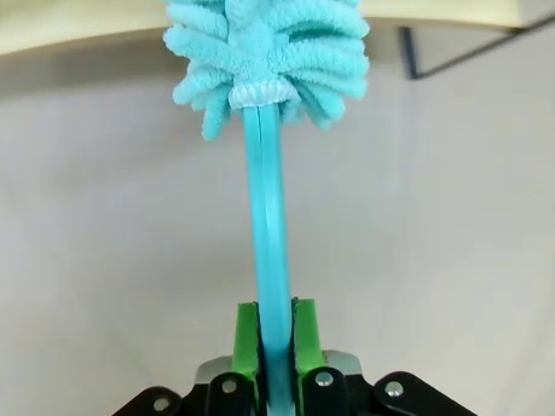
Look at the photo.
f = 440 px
1. quick q: the surface at x=294, y=177 farther from cam than the duster at x=261, y=13? Return a boolean.
True
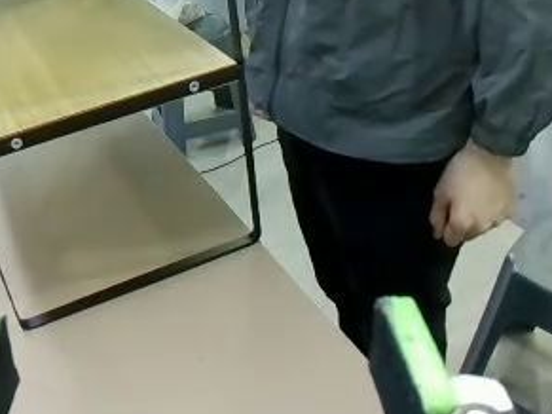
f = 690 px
2. quick q: the surface at x=370, y=112 farther from cam than the shelf at x=71, y=44? Return a boolean.
True
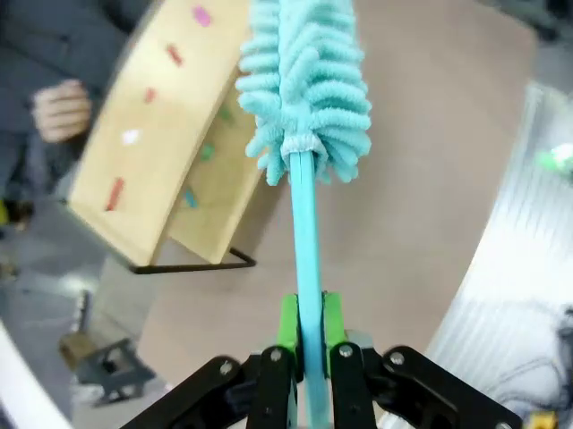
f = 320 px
3. quick q: the turquoise duster at x=308, y=80 farther from cam than the shelf at x=151, y=170? Return a boolean.
False
